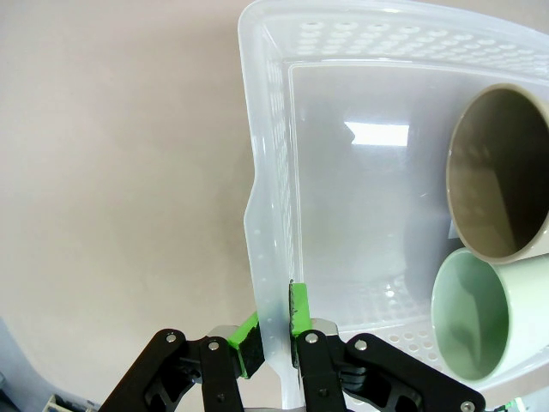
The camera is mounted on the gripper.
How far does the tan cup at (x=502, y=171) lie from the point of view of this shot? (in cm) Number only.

15.7

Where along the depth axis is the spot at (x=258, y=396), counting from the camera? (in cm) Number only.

27.7

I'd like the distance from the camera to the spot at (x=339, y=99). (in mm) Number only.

168

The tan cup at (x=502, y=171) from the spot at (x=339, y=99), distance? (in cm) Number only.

11.3

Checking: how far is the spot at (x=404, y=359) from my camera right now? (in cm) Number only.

8.5

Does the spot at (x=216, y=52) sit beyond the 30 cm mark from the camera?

Nope.

